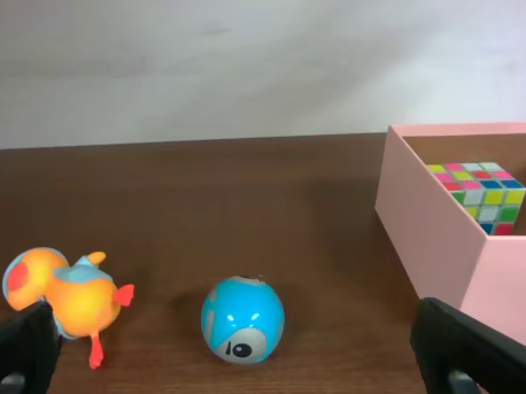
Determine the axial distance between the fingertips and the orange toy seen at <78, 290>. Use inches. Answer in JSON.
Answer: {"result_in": 5.6}
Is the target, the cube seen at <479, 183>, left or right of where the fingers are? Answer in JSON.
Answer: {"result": "right"}
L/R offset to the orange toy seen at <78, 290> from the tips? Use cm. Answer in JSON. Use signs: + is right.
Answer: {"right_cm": -11.8}
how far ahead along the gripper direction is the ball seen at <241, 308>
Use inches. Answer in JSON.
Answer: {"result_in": 4.5}
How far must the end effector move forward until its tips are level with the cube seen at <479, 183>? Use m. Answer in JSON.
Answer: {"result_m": 0.251}
